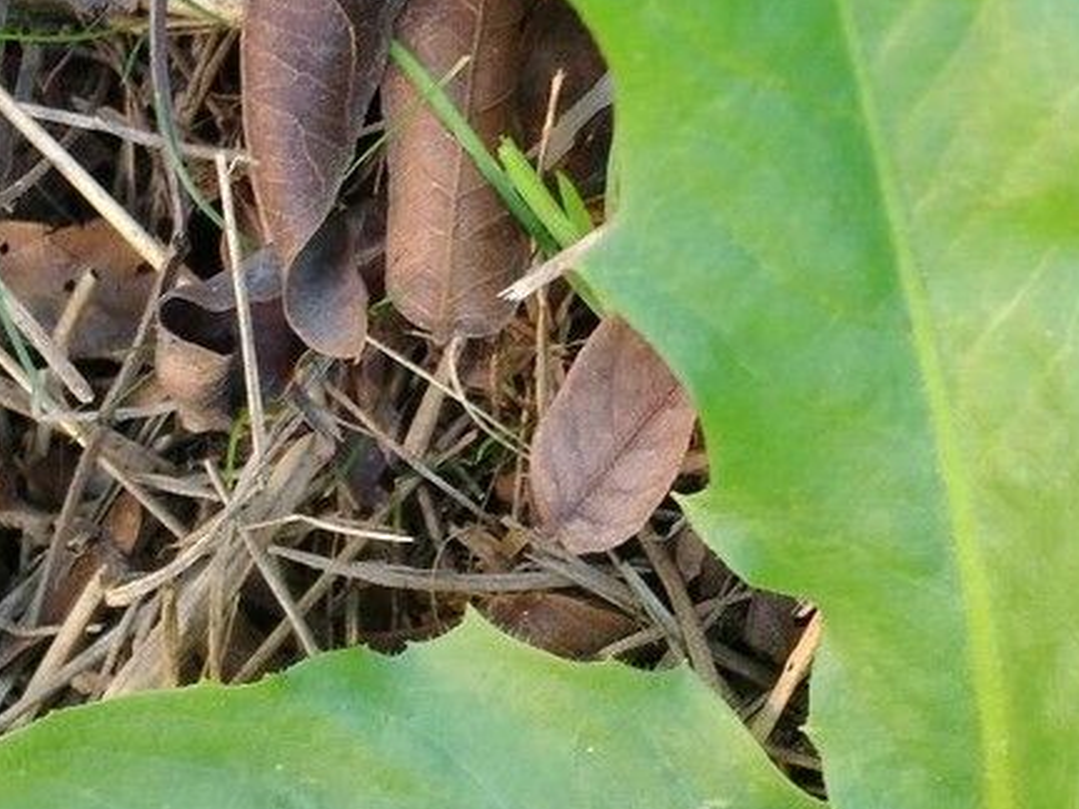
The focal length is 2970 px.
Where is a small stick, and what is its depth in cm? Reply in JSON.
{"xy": [243, 318], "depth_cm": 32.0}
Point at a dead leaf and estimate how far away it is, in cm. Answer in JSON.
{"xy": [423, 151], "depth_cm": 31.5}
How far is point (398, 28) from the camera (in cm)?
31.3
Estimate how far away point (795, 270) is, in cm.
26.5
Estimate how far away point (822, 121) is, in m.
0.259
